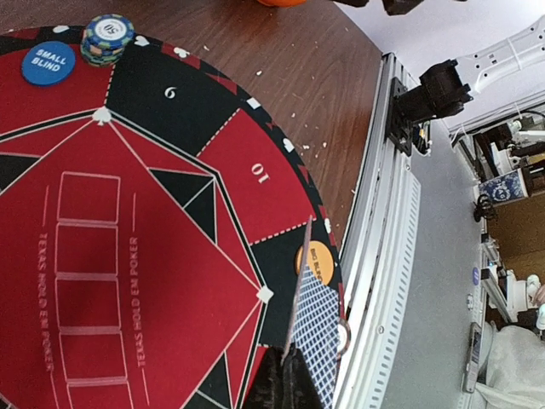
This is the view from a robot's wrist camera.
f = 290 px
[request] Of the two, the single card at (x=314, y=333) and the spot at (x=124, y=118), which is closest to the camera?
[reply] The single card at (x=314, y=333).
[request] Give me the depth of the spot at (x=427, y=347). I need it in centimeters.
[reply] Around 38.5 cm.
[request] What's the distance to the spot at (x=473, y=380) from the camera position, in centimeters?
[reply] Around 47.2 cm.
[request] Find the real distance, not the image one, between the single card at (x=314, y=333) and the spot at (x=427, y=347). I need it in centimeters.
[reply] Around 37.5 cm.
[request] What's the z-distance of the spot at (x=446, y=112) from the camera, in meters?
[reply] Around 0.412 m.
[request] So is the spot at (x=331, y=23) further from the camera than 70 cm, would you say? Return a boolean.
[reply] False
